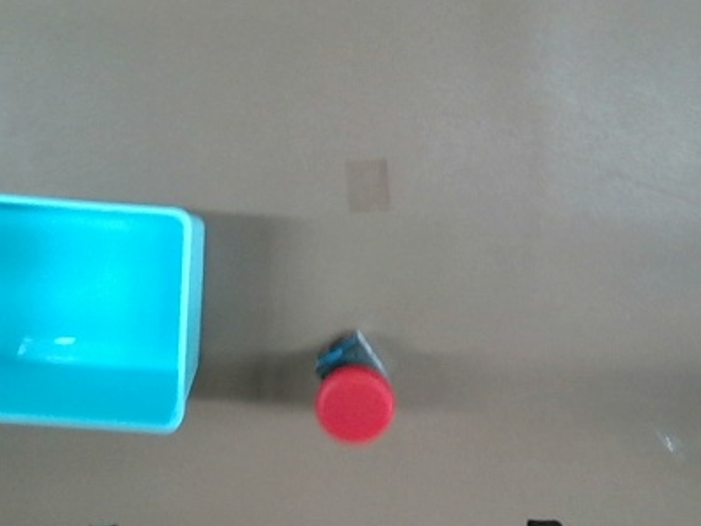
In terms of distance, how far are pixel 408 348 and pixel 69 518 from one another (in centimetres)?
22.8

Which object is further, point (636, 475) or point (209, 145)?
point (636, 475)

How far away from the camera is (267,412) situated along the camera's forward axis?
1.330 feet

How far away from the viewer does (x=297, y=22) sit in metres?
0.378

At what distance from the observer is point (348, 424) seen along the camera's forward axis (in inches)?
12.70

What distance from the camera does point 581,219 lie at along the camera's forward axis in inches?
15.57

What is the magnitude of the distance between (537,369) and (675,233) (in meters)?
0.114

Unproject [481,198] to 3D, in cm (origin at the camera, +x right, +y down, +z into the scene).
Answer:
(7.5, -3.7, 39.3)

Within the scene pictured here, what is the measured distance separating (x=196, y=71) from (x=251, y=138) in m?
0.046

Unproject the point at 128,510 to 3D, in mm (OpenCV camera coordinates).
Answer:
(-134, 150, 411)

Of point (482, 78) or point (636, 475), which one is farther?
point (636, 475)

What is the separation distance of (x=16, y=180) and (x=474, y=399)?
29.0cm

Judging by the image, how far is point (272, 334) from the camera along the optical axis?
0.400m

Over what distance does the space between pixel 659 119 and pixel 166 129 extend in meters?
0.280

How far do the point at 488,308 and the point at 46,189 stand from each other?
26.0cm

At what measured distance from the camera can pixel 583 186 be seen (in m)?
0.393

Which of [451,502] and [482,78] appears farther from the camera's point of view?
[451,502]

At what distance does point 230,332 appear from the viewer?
399mm

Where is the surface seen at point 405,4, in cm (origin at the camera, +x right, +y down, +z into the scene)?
(3.0, -14.2, 37.8)

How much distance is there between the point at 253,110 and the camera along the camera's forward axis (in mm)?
384

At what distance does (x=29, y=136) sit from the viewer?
1.255 feet
